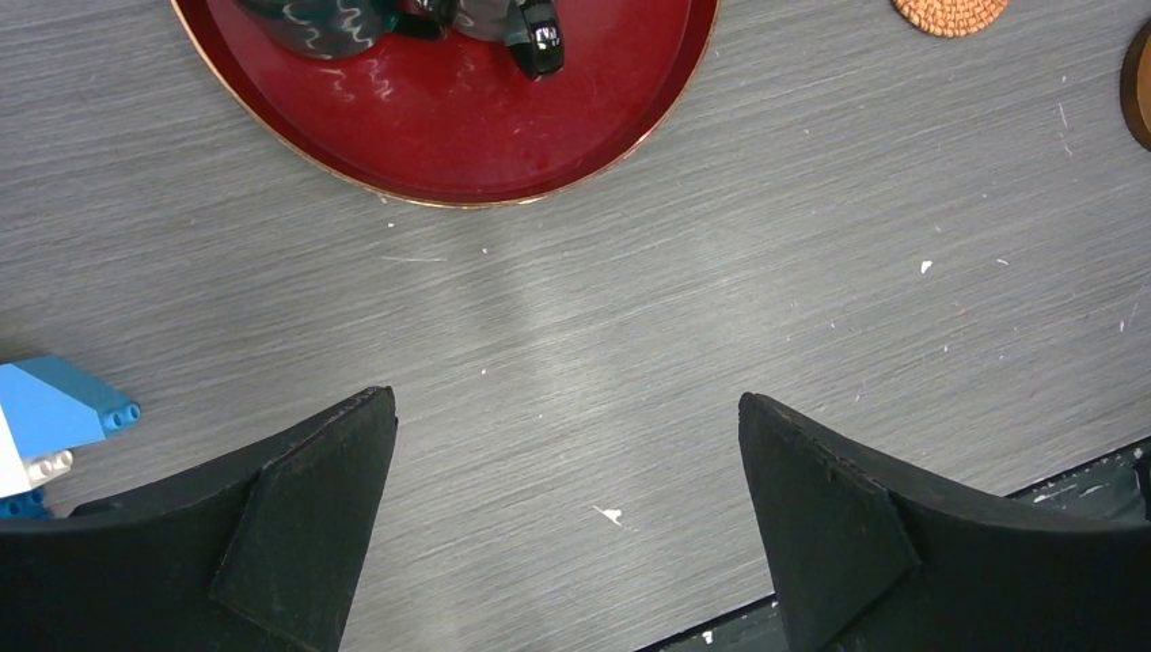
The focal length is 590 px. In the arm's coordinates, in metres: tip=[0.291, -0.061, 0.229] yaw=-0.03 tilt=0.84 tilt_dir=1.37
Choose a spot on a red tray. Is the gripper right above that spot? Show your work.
Red tray: at (421, 118)
Where the gripper would land: (503, 341)
Error right in the image: about -0.048 m
Error up in the image: about 0.129 m
Image right, in the arm's axes = (cos(yaw), sin(yaw)) = (cos(-0.03), sin(-0.03)) = (1.000, -0.030)
Image up, in the arm's axes = (-sin(yaw), cos(yaw)) = (0.030, 1.000)
Move = error right * image right + error up * image up = -0.048 * (1.000, -0.030) + 0.129 * (0.030, 1.000) = (-0.044, 0.130) m
Goal = tip + move = (0.291, -0.061) + (-0.044, 0.130) = (0.247, 0.069) m
Distance to move = sqrt((-0.044)^2 + 0.130^2) = 0.137 m
Lined up (within 0.02 m)? 0.137 >= 0.02, so no
